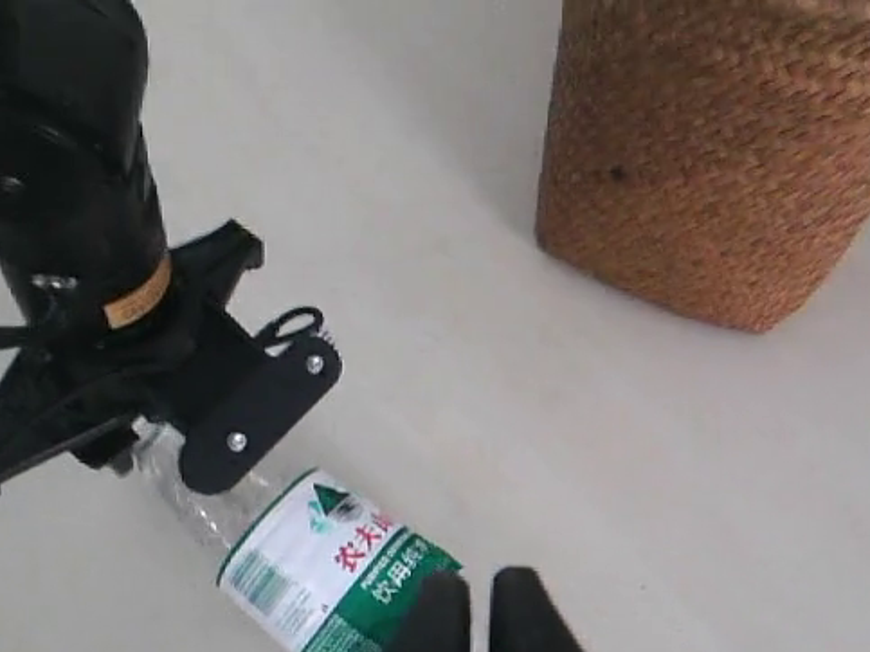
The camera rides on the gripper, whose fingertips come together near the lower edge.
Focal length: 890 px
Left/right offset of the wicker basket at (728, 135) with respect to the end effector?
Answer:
Right: 11.3 centimeters.
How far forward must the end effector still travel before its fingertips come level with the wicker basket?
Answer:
31.8 centimeters.
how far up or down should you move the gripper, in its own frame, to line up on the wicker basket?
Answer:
Up: 4.1 centimeters.
